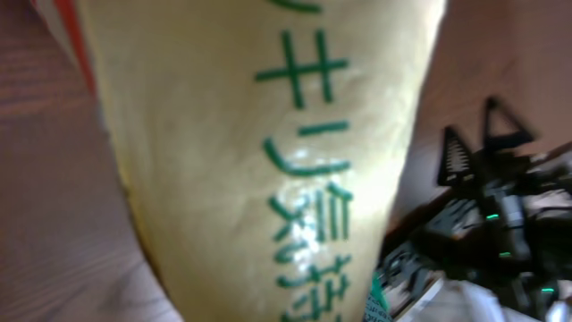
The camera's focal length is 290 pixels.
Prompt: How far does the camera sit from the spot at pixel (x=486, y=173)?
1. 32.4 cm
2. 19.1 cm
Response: 1. 32.4 cm

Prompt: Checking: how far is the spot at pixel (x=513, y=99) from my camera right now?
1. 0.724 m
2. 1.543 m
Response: 1. 0.724 m

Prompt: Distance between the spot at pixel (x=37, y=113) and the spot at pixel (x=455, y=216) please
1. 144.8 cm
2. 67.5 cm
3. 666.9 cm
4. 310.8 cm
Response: 2. 67.5 cm

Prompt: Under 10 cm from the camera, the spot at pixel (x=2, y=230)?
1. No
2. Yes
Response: 1. No

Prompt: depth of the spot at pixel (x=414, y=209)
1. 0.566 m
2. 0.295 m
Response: 1. 0.566 m

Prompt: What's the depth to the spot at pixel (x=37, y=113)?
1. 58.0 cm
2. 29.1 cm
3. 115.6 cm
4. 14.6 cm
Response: 2. 29.1 cm

